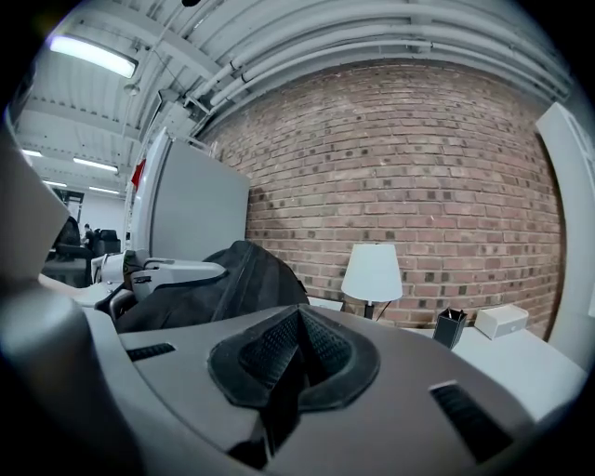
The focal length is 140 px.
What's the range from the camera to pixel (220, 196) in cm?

Approximately 65.3 centimetres

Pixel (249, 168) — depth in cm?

Approximately 95.2 centimetres

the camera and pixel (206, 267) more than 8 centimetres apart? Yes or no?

Yes

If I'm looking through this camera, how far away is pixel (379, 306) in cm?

Approximately 53.8 centimetres

